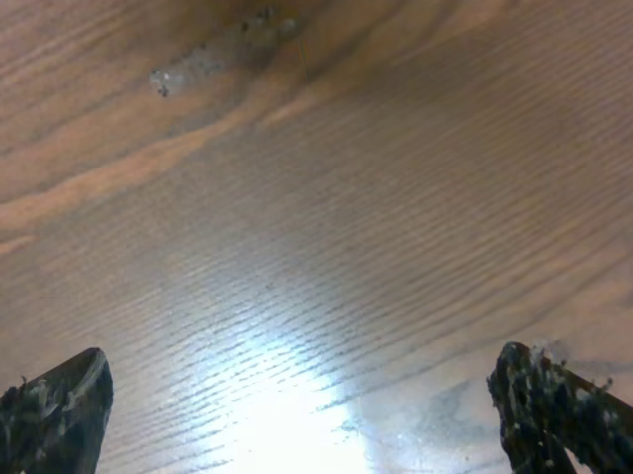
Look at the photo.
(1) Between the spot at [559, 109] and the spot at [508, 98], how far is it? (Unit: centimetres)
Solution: 2.9 cm
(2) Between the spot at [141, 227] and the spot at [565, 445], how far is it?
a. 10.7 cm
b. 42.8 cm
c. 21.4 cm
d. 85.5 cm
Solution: c
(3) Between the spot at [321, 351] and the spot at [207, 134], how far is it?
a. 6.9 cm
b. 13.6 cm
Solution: b
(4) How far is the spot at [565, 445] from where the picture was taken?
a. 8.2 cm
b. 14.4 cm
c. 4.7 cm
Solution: a
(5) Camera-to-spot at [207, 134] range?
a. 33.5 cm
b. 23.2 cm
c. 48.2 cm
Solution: b
